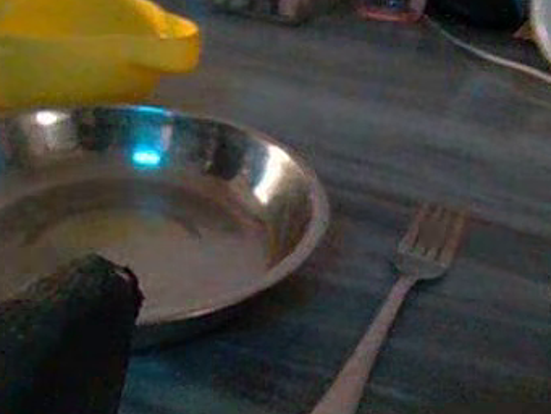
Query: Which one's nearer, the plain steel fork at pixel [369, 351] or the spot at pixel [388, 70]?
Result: plain steel fork at pixel [369, 351]
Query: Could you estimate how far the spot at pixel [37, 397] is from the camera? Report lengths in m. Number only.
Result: 0.067
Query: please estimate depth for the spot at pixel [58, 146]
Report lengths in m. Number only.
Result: 0.292
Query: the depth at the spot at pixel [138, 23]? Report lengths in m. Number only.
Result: 0.367
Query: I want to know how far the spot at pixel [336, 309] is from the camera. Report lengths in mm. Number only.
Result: 228
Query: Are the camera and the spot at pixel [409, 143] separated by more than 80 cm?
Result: Nope.
